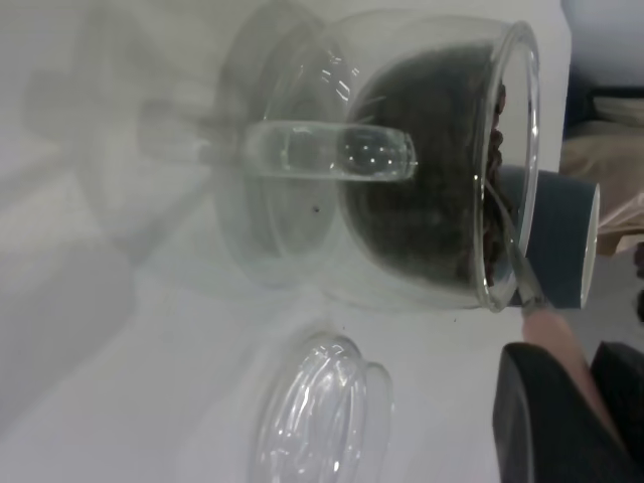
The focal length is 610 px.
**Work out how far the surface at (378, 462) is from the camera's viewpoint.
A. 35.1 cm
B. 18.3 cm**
A

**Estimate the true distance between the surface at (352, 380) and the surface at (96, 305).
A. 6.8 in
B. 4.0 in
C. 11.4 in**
A

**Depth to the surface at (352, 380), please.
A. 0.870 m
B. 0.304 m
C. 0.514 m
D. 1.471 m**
B

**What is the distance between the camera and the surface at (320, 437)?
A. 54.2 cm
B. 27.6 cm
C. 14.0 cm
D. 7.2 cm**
B

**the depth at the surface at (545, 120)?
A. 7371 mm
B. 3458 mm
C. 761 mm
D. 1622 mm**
C

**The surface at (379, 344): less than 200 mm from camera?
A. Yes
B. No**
B

